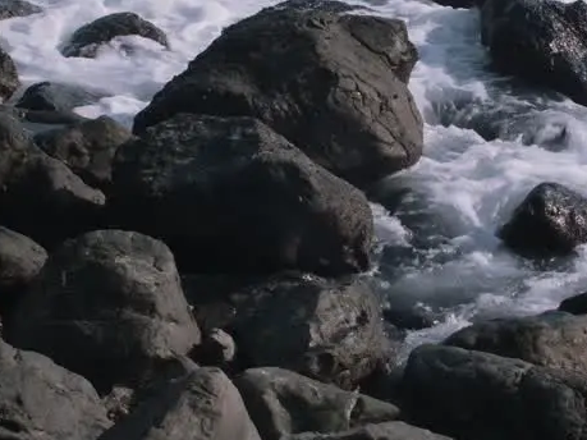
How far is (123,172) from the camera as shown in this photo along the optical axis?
288 inches

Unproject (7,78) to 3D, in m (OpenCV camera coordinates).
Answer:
(-1.41, -0.70, 8.89)

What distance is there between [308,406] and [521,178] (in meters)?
2.76

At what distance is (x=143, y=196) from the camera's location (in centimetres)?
716

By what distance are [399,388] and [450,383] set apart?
0.42m

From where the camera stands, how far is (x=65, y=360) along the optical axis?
6.07 metres

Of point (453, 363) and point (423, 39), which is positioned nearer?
point (453, 363)

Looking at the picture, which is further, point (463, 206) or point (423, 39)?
point (423, 39)

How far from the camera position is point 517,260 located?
24.6 ft

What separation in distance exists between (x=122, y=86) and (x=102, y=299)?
307cm

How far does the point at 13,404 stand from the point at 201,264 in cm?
189

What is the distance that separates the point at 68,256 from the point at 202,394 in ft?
4.31

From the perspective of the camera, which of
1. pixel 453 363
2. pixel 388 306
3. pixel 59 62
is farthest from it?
pixel 59 62

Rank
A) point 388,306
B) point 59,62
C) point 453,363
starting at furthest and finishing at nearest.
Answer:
point 59,62, point 388,306, point 453,363

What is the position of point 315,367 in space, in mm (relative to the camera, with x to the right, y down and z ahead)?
(78, 526, 6341)

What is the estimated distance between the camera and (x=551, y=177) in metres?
8.21

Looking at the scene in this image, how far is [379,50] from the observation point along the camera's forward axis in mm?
8637

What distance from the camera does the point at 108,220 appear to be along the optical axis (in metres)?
7.23

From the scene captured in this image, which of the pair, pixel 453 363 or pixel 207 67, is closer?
pixel 453 363

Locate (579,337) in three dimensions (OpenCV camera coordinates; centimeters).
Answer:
(106, 43, 652)

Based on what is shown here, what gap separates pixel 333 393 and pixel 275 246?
1314mm

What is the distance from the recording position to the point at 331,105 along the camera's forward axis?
8.02 m

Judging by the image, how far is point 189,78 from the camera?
27.2 feet
